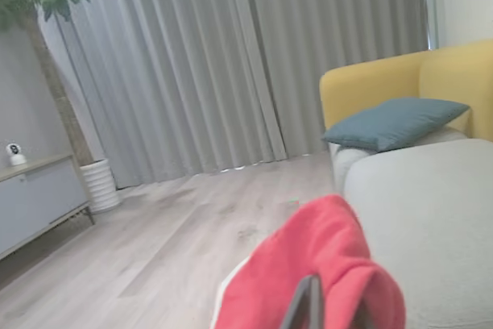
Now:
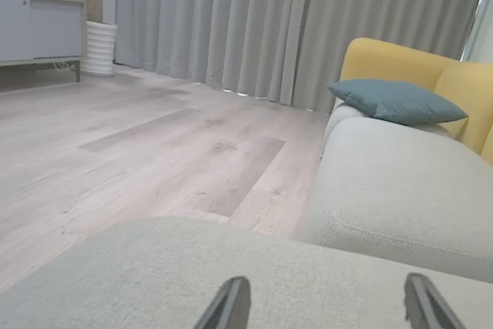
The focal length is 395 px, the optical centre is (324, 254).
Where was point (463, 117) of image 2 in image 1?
[465, 109]
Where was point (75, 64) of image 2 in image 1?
[85, 209]
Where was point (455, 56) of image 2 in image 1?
[423, 46]
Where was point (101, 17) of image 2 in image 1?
[90, 157]
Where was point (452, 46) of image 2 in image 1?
[415, 37]
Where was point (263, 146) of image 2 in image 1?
[281, 215]
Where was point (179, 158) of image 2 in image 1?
[211, 266]
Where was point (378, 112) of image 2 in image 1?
[380, 145]
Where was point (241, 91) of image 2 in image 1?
[237, 165]
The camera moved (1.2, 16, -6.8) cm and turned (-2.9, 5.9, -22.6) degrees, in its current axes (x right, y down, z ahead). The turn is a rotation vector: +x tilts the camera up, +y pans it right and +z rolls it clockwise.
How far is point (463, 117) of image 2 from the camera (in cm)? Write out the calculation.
In image 1: (465, 109)
Lens distortion: small
With the camera's turn undone = (465, 109) rotated by (2.9, -5.9, 22.6) degrees = (471, 149)
Shift in y = 149 - 117 = 32 px
Pixels from centre = 149 - 254 = -105 px
Depth = (focal length * move down - pixels from centre * move ahead) / shift = (395 * 16 - (-105) * (-6.8)) / 32 = (6320 - 714) / 32 = 5606 / 32 = 175.2 cm
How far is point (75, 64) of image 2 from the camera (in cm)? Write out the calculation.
In image 1: (85, 209)
Lens distortion: too large to triangulate
Estimated depth ~ 257.3 cm
